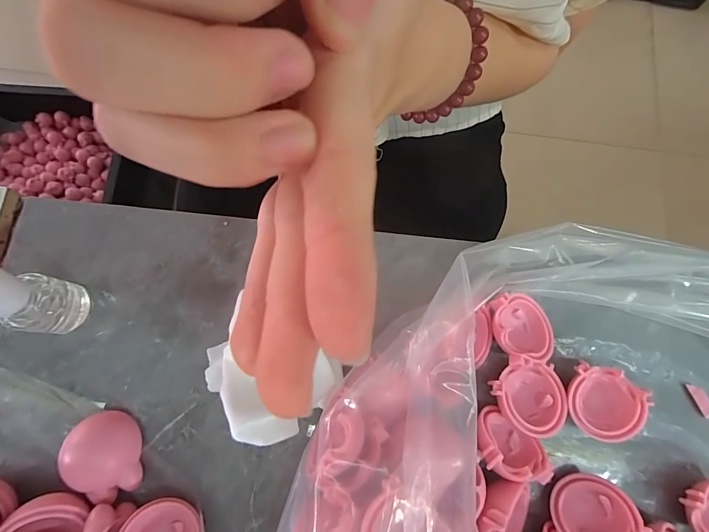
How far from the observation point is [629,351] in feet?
0.564

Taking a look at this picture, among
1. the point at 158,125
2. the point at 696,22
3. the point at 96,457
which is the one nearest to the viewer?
the point at 158,125

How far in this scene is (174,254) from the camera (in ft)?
0.585

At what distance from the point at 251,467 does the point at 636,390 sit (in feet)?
0.540

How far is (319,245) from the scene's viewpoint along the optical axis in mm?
75

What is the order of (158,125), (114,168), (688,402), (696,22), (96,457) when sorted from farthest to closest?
(696,22), (114,168), (688,402), (96,457), (158,125)

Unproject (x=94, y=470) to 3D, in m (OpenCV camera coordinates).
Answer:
(-0.100, 0.079, 0.143)

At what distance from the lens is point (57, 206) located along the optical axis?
18.1 cm

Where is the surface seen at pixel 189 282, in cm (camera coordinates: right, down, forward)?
(-7.8, 0.8, 17.5)

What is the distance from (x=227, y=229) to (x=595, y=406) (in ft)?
0.605

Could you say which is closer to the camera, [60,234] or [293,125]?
[293,125]

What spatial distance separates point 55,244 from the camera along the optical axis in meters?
0.177

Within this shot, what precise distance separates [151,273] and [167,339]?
32 mm

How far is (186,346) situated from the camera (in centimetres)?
16.8

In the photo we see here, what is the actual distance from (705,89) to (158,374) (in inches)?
98.91

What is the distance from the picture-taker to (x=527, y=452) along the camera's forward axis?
5.96 inches

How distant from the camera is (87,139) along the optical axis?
85.1 centimetres

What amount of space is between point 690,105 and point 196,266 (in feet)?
8.112

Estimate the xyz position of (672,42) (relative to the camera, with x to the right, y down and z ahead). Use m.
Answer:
(1.503, -1.059, 1.756)

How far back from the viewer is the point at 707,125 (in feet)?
5.832

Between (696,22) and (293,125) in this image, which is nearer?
(293,125)

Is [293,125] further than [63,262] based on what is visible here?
No
